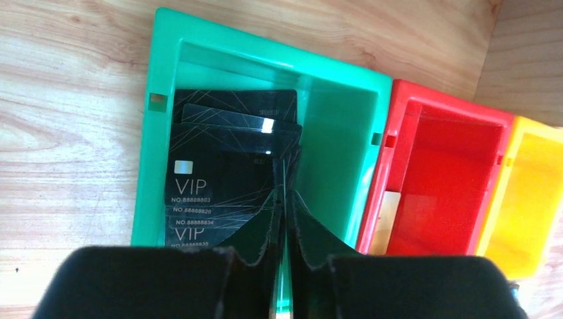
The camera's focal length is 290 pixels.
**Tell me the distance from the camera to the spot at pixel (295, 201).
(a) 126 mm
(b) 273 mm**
(a)

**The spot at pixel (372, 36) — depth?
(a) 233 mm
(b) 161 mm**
(a)

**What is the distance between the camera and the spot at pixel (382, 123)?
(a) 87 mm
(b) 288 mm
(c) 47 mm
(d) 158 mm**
(d)

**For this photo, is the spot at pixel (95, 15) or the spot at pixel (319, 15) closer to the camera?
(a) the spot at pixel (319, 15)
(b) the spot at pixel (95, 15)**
(b)

